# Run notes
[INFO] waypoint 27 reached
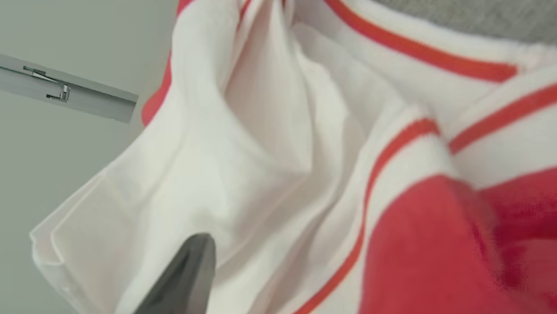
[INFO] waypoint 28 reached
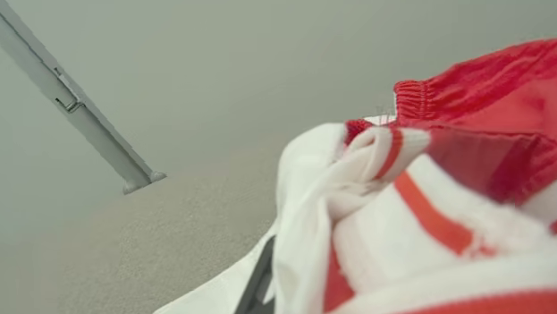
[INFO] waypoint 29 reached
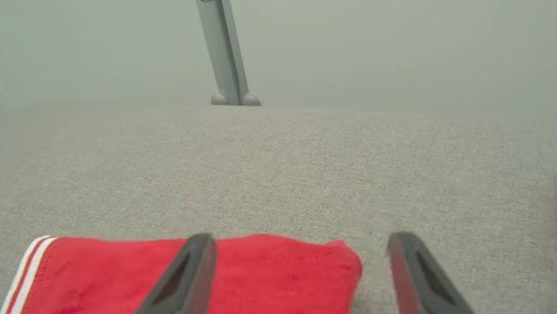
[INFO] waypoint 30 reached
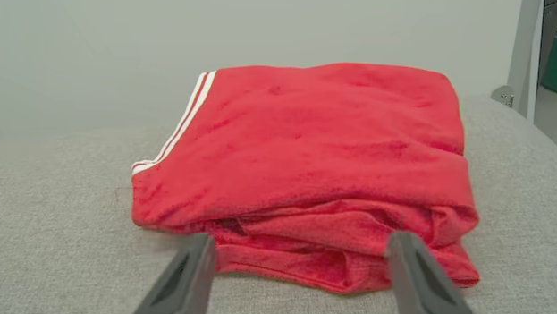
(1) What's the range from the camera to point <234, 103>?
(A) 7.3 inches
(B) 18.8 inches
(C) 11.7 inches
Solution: C
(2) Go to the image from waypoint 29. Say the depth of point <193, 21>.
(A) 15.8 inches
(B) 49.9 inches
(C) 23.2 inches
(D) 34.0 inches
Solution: D
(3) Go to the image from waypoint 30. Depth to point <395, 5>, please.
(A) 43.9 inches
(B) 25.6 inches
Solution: B
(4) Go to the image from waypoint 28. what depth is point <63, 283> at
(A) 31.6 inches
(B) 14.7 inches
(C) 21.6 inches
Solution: B
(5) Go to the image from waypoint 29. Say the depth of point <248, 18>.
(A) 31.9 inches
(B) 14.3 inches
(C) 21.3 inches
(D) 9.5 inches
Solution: A
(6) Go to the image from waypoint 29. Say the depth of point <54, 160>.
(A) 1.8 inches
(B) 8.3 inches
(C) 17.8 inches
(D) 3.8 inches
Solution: C
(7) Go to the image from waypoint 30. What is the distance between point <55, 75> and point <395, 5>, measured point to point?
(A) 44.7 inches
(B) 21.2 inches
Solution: B
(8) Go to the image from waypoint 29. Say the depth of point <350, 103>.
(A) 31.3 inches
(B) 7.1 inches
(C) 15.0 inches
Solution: A
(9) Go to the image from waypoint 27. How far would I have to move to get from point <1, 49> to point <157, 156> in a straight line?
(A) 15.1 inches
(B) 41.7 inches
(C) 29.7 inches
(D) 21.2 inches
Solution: C
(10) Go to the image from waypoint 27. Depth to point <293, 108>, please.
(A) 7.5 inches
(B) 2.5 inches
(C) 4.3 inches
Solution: C
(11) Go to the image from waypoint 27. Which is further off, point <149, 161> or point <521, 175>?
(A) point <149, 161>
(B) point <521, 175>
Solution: A
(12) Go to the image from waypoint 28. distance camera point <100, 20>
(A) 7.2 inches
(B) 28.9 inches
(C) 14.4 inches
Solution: B
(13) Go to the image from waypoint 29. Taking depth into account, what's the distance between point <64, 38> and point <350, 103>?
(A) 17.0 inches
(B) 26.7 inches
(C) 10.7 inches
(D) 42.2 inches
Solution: B
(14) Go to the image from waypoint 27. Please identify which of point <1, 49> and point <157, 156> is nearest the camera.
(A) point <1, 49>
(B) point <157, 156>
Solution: B
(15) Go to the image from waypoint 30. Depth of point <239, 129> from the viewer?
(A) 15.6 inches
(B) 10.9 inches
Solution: B
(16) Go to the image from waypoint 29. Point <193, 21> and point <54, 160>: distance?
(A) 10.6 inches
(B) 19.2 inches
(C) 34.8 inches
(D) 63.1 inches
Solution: B
